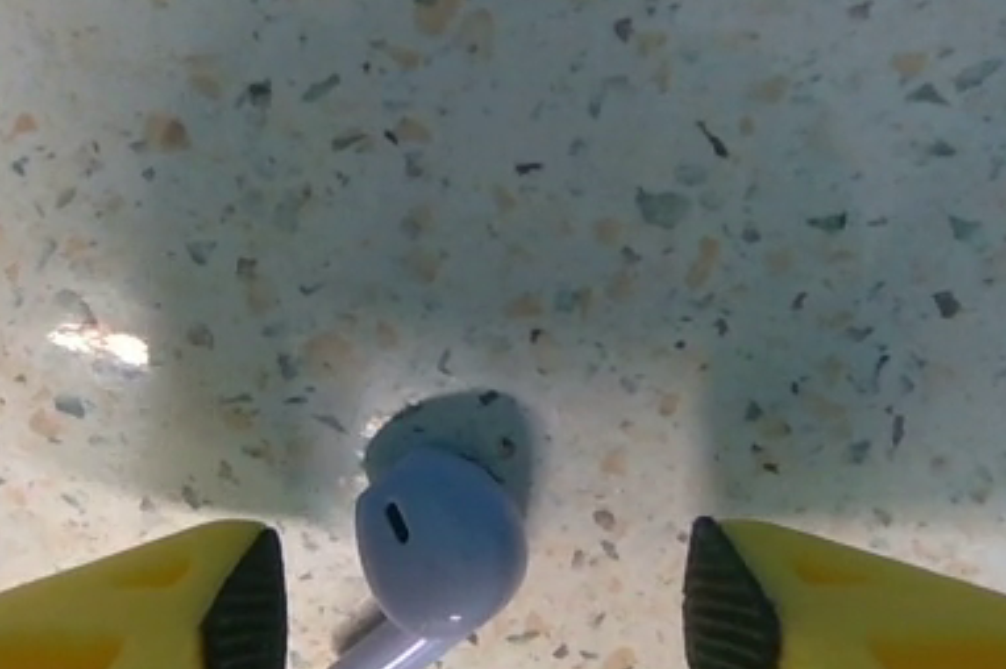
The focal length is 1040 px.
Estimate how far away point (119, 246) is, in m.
0.091
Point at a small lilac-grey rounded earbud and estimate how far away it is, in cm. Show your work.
Pixel: (441, 530)
Edge pixels: (356, 524), (455, 641)
Size in the image = √((455 - 356)² + (641 - 524)²) = 153 px
Real size ≈ 1.4 cm
Depth = focal length × real size / size in the image = 1040 × 1.4 / 153 = 9.5 cm
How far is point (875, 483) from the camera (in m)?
0.099
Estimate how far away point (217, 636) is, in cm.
7.3
